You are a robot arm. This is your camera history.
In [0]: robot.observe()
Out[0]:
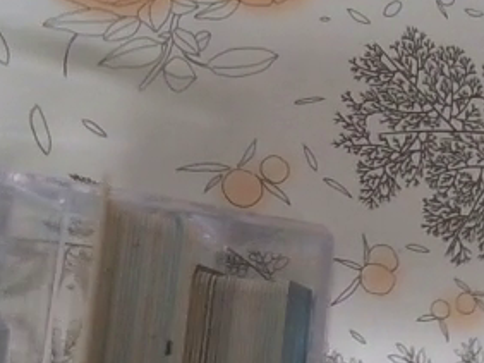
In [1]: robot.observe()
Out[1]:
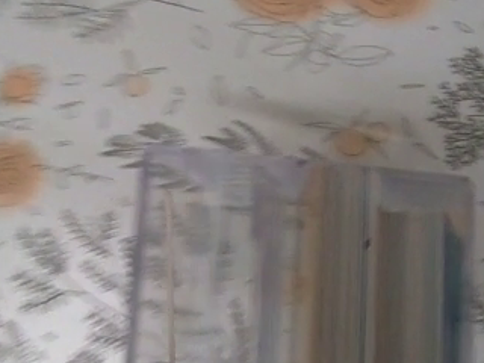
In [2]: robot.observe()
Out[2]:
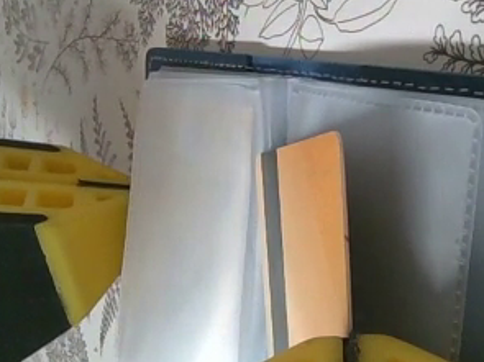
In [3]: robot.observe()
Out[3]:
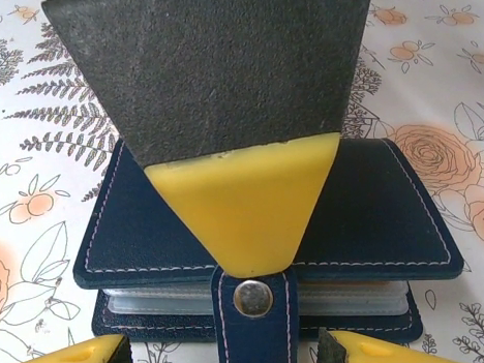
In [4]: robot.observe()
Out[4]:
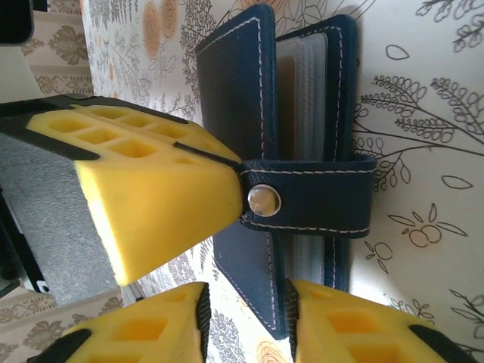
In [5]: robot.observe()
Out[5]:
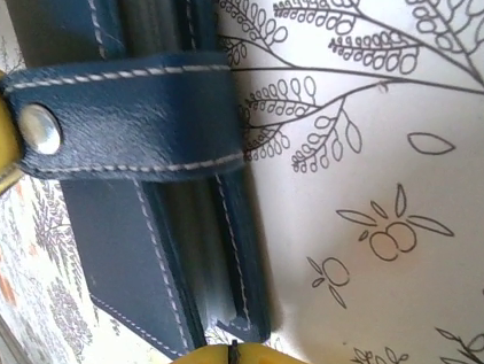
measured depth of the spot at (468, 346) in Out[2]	101 millimeters
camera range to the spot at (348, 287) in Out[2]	103 millimeters
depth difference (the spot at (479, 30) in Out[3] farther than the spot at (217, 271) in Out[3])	150 millimeters
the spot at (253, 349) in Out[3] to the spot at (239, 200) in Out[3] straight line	47 millimeters
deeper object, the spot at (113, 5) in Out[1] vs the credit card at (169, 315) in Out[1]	The spot at (113, 5) in Out[1]
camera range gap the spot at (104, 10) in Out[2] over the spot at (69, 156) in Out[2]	35 millimeters
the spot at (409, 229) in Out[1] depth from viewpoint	233 millimeters
